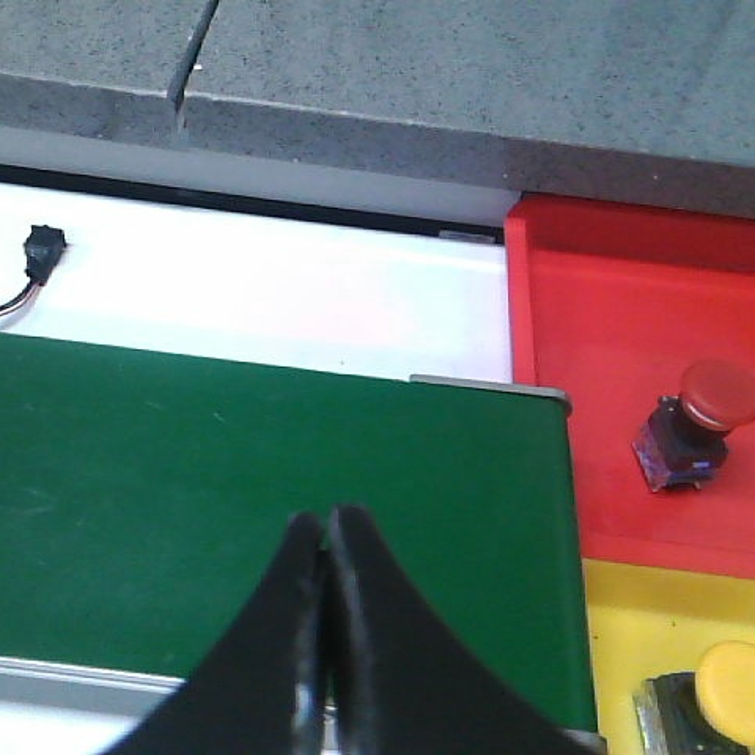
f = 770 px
Measured from the fingertips, the yellow button at <735, 699> is 244mm away.
Of the two candidates, the green belt at <139, 489> and the red button at <702, 419>, the one nearest the TCP is the green belt.
Distance from the fingertips to the yellow tray at <640, 631>: 318mm.
